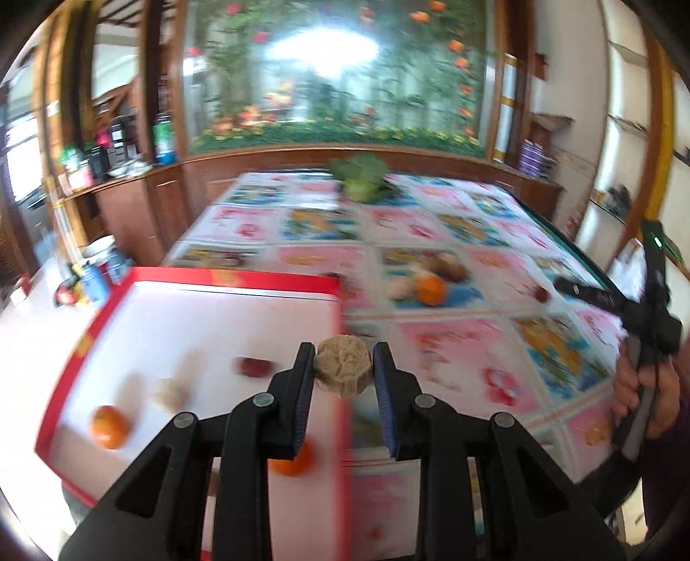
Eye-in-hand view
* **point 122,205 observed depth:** 1.047 meters
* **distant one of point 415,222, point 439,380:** point 415,222
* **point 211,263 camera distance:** 0.326 meters
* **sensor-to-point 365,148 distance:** 1.201 meters
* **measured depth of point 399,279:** 0.319 meters
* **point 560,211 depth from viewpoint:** 1.271 meters
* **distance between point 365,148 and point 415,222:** 0.939 meters
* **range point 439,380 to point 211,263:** 0.306 meters
